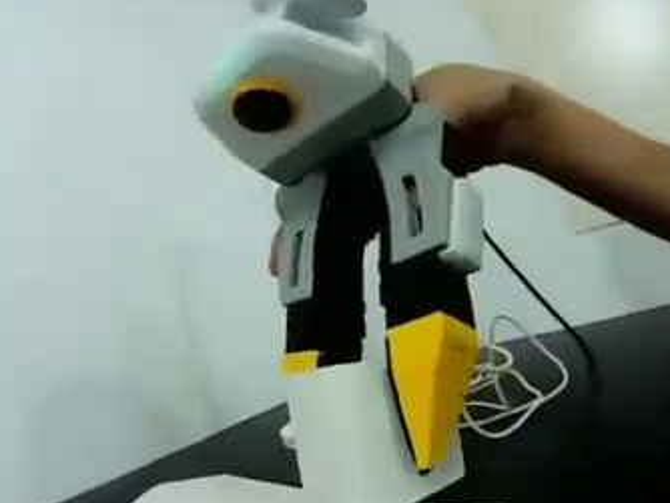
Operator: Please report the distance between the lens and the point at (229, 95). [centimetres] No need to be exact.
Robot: 14 centimetres
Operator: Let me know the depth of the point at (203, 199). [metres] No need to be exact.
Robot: 0.77 metres
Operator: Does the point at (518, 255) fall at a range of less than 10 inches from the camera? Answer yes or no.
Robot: No
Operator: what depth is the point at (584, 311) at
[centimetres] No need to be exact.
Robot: 59 centimetres
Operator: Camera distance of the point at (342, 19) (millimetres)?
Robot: 139 millimetres
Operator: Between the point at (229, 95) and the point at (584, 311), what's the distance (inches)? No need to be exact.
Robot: 25 inches
